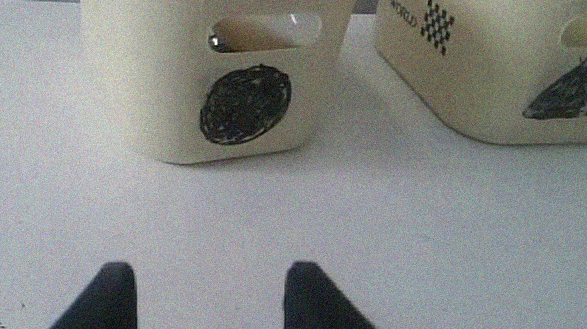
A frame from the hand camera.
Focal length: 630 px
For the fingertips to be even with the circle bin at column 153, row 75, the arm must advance 29.6 cm.
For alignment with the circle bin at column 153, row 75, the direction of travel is left.
